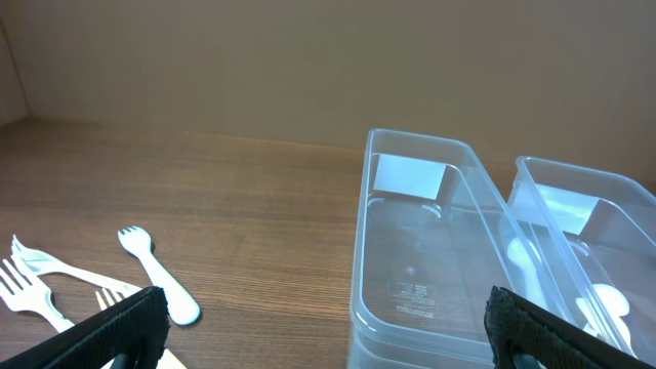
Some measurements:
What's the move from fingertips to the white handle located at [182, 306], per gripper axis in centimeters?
left by 12.4 cm, then down by 14.5 cm, then forward by 13.6 cm

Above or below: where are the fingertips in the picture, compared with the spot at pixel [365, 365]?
above

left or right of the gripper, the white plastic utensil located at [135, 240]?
left

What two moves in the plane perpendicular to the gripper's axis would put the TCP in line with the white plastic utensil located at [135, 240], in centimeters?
left by 20.2 cm, then down by 13.2 cm

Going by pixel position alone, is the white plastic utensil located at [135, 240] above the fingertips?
yes

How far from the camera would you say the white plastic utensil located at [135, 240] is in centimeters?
34.6 cm

